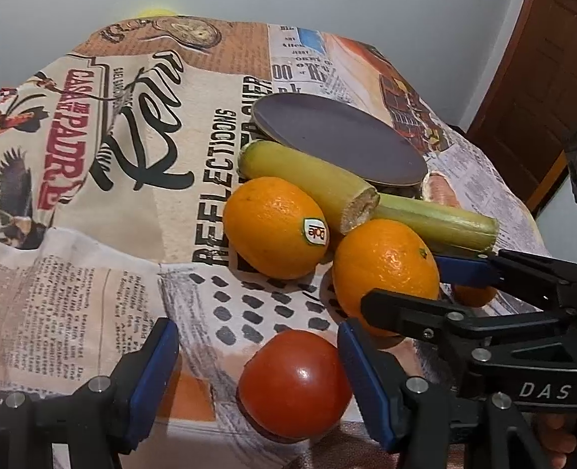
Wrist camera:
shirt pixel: Not in view
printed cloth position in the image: 58,222
